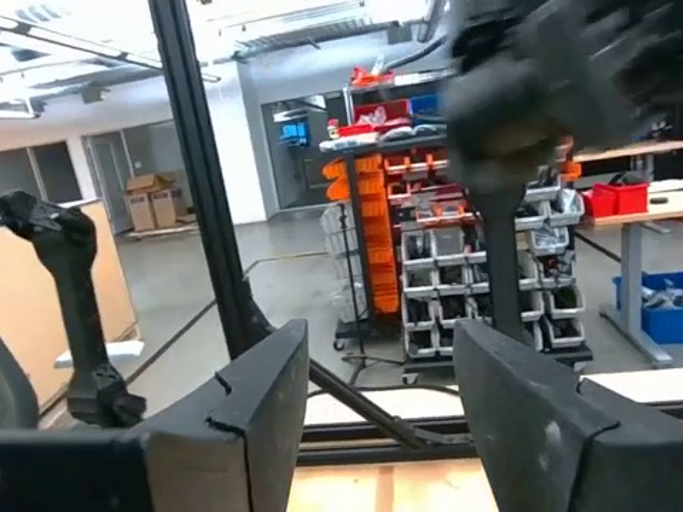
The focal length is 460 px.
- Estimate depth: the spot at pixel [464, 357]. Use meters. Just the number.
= 0.096
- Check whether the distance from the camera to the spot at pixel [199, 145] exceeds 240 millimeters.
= yes
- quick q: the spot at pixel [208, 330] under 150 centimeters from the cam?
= no
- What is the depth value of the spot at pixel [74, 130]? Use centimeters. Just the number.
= 488.2
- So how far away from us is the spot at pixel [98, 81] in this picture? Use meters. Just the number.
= 4.794
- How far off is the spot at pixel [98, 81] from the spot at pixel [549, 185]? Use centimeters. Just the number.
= 470.3
